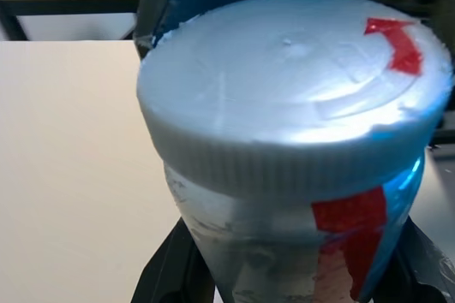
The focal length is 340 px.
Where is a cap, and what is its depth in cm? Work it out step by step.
Pixel: (302, 95)
Edges: (138, 96), (447, 96)
Size in pixels = 447 − 138 = 309 px
Actual size ≈ 5.3 cm
Distance from the camera = focal length × actual size / size in pixels = 340 × 5.3 / 309 = 5.8 cm
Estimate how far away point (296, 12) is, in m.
0.07
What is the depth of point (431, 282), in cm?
7.7
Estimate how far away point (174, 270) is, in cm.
8.3
